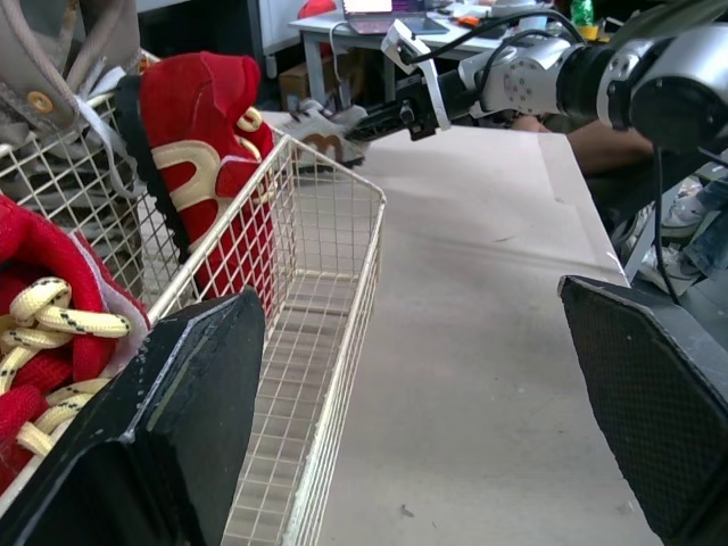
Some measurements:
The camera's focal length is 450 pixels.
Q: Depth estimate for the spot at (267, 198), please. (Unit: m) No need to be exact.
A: It's about 0.27 meters away.
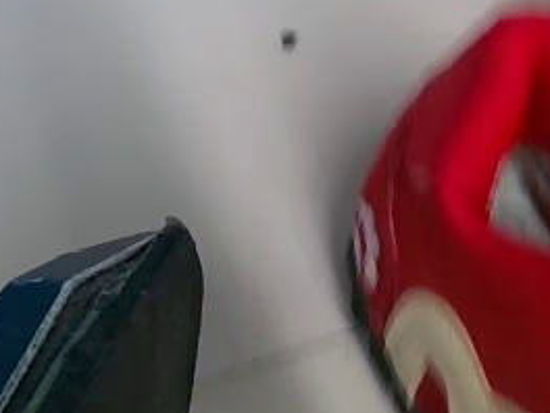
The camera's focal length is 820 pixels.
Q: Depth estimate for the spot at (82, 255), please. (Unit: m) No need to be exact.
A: It's about 0.09 meters away.
